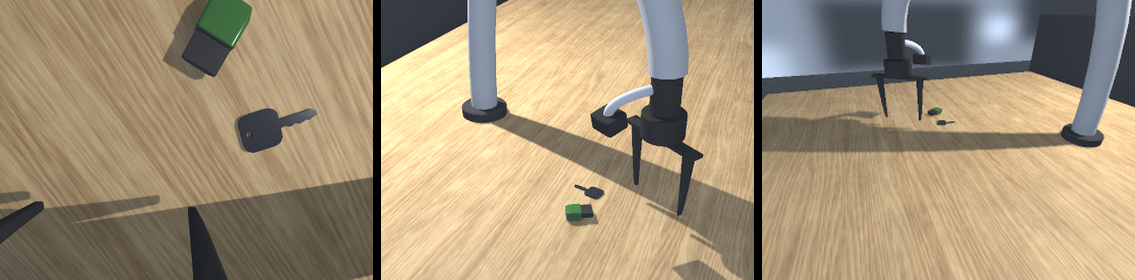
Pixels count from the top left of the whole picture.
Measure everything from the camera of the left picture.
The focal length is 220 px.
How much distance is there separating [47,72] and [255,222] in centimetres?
17.4

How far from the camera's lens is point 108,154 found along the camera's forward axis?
0.149 meters

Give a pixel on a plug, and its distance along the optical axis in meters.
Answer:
(217, 32), 0.123 meters

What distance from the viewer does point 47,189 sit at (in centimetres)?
15.2

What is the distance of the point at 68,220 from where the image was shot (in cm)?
15.7

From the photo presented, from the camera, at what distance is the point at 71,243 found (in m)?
0.161

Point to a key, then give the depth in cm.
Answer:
(268, 128), 14.8 cm

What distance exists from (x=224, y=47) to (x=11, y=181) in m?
0.166

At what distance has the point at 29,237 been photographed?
15.8 cm

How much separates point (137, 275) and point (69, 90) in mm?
146

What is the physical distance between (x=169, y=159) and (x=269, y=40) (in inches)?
3.84

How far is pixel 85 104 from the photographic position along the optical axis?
142 millimetres

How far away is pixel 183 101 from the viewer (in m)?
0.145

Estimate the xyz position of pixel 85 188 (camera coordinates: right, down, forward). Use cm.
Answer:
(-7.2, 3.4, 15.3)

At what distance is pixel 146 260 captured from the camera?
167 mm

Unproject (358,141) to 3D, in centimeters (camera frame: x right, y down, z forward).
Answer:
(11.6, 0.2, 15.6)
